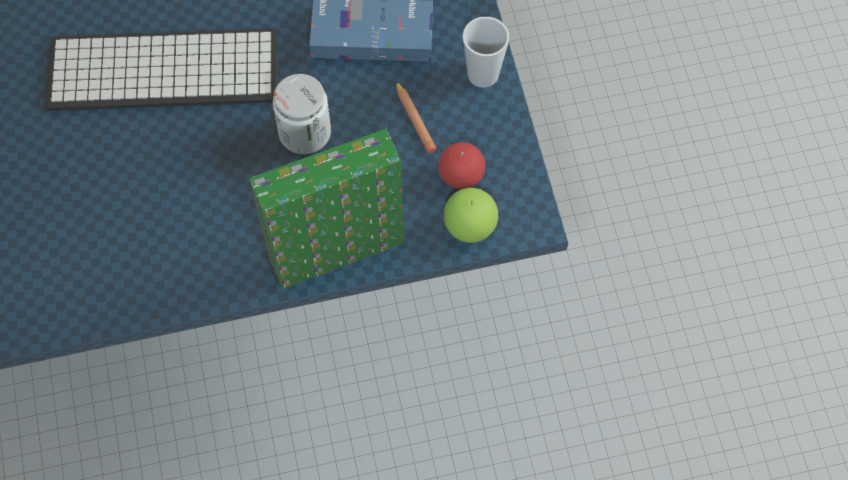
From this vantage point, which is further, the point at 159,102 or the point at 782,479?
the point at 782,479

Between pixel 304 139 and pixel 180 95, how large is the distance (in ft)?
0.73

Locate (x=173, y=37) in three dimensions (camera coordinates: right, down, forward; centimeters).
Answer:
(-39.7, -32.1, 218.7)

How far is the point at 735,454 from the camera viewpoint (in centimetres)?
254.6

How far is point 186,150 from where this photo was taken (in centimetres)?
212.3

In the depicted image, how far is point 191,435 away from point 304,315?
312 mm

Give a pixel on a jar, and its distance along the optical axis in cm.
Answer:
(301, 114), 201.7 cm

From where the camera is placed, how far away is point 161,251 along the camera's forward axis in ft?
6.74

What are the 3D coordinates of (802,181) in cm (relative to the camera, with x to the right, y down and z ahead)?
(76.2, -11.8, 277.7)

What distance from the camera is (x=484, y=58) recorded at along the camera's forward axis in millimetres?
2074

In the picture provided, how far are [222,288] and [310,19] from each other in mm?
481

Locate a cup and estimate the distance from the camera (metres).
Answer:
(485,49), 2.159 metres

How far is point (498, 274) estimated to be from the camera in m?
2.69

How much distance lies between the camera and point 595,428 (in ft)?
8.42

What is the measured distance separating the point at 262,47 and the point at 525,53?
86.4 centimetres

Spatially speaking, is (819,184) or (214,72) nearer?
(214,72)

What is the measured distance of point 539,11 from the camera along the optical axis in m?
2.94

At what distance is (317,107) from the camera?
6.634 ft
